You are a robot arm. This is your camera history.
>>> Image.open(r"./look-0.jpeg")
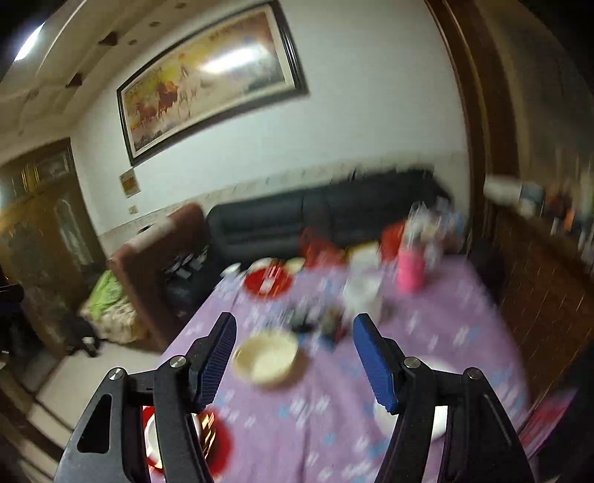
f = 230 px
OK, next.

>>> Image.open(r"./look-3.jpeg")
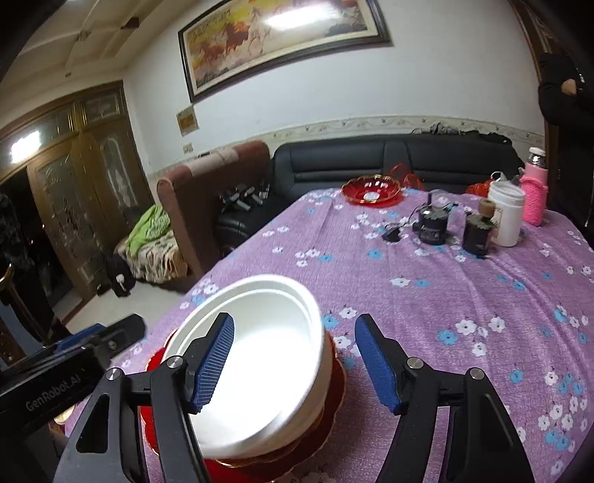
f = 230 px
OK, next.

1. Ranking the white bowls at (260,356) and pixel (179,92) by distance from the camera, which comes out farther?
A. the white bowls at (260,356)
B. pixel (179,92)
B
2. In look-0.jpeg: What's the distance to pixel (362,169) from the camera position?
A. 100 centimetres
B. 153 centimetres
B
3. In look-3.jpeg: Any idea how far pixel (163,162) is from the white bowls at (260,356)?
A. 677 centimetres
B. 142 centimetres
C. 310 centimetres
C
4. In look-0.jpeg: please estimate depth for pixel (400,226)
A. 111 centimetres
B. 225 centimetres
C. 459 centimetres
A
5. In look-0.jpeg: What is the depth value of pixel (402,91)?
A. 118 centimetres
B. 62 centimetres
A
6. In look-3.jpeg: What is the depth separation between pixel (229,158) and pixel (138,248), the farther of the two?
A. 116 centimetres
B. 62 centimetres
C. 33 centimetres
C
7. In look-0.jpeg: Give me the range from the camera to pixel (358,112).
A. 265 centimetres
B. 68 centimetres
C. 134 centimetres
C
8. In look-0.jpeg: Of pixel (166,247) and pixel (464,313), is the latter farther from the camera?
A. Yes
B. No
B
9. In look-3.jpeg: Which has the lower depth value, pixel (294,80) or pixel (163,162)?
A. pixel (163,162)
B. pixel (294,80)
B
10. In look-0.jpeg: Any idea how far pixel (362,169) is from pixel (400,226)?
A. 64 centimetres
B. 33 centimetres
A
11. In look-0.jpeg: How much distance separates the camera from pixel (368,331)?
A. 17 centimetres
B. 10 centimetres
B
